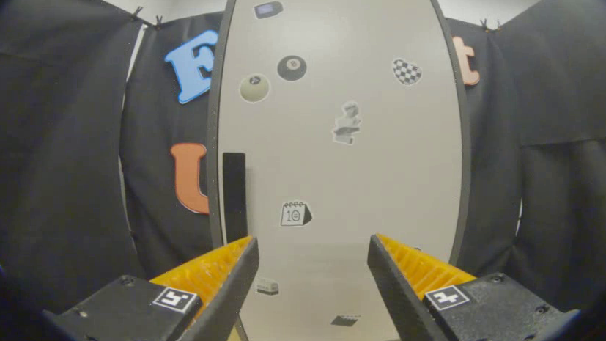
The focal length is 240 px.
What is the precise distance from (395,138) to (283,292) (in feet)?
1.01

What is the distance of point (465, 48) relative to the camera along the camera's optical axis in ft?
2.44

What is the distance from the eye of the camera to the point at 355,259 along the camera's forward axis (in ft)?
1.03

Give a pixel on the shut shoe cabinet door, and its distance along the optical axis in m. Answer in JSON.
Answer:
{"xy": [336, 158], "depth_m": 0.303}

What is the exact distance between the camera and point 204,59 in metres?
0.87

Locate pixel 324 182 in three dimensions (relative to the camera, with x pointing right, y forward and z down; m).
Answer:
(0.027, 0.307, 0.019)

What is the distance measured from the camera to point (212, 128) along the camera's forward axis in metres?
0.32

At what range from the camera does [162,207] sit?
89.9 cm

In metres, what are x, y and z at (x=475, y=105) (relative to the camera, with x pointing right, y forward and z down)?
(0.710, 0.769, -0.289)

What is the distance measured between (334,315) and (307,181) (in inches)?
10.75

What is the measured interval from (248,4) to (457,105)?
0.38 metres

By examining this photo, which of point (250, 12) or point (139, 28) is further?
point (139, 28)

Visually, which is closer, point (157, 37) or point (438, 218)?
point (438, 218)

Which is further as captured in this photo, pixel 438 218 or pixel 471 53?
pixel 471 53

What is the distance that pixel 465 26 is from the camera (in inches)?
29.30

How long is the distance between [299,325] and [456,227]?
1.056 feet

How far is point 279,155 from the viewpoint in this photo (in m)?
0.31

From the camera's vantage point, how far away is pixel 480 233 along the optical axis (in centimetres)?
81.0
